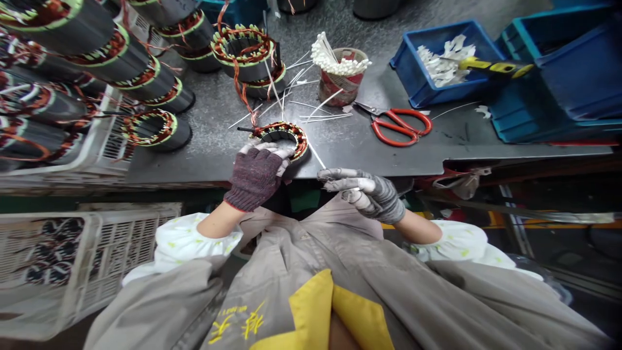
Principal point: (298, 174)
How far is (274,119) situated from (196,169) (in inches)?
9.53

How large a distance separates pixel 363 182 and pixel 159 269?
0.31 m

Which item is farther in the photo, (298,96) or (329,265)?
(298,96)

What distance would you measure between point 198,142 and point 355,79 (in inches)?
15.22

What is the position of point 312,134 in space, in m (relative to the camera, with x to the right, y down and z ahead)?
(0.033, -0.125, 0.359)

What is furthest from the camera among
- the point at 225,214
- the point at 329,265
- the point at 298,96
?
the point at 298,96

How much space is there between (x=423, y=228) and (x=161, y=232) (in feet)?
1.37

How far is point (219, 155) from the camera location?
0.36 metres

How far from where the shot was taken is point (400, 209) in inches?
9.25

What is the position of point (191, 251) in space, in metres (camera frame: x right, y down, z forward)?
(-0.159, 0.151, 0.231)

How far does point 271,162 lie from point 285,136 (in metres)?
0.15

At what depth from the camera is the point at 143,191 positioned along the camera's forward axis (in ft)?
3.22

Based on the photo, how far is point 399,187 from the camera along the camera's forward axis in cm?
78.3

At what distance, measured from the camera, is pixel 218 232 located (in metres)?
0.26

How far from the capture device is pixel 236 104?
0.39 meters

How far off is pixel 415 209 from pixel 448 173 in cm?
60.6

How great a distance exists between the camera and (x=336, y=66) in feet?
0.81

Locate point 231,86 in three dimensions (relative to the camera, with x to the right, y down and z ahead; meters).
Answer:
(-0.177, -0.311, 0.410)

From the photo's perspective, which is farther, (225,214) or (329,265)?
(225,214)

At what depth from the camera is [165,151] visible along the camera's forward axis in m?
0.38

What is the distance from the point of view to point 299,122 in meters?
0.37

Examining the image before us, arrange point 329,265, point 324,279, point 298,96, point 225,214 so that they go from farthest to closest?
1. point 298,96
2. point 225,214
3. point 329,265
4. point 324,279

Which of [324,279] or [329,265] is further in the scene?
[329,265]
